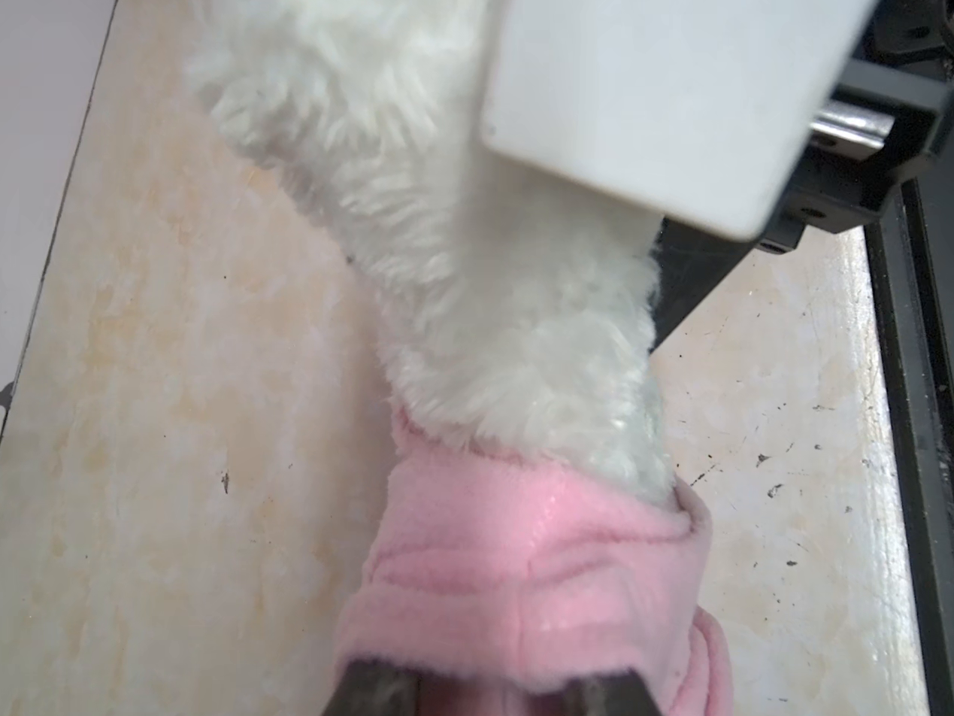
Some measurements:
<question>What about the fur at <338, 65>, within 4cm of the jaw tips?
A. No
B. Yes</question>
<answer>A</answer>
